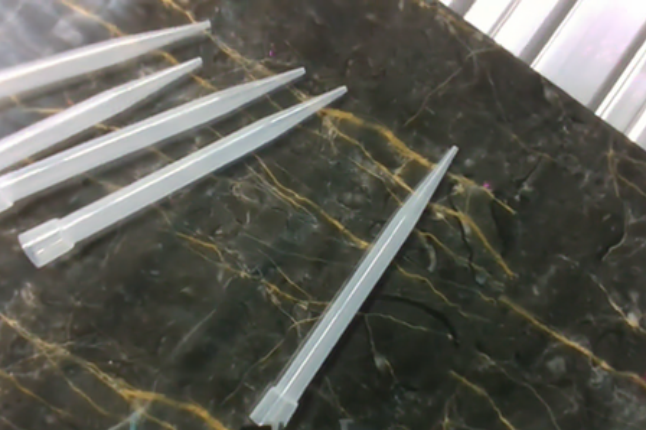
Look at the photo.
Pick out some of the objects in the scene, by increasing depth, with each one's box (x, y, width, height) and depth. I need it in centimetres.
- translucent plastic pipette tip: [19, 87, 327, 180], 26.8 cm
- translucent plastic pipette tip: [251, 147, 206, 283], 27.9 cm

